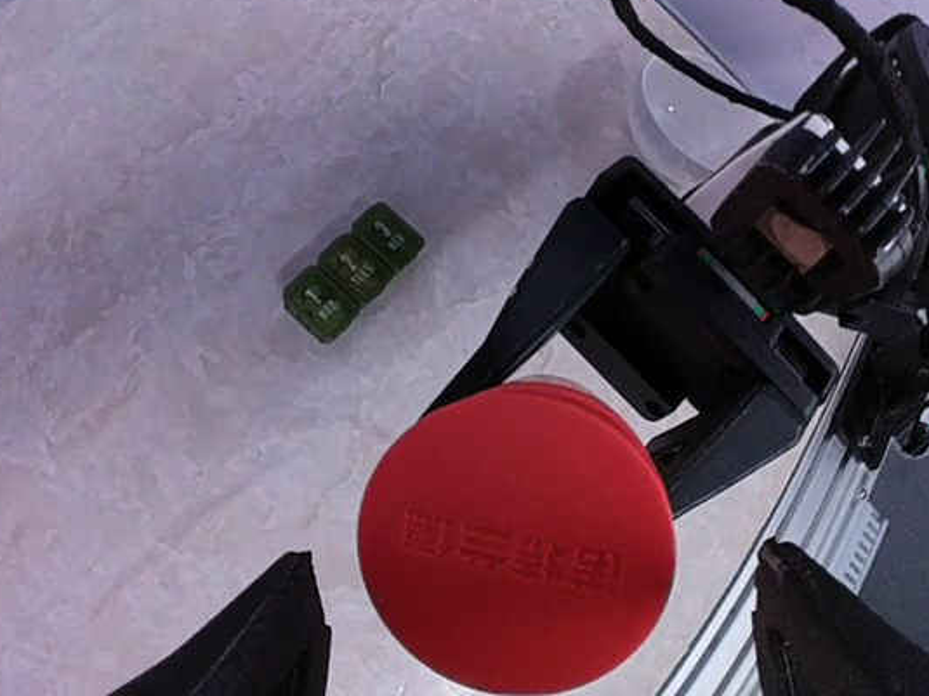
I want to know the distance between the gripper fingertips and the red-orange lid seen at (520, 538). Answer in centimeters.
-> 1.5 cm
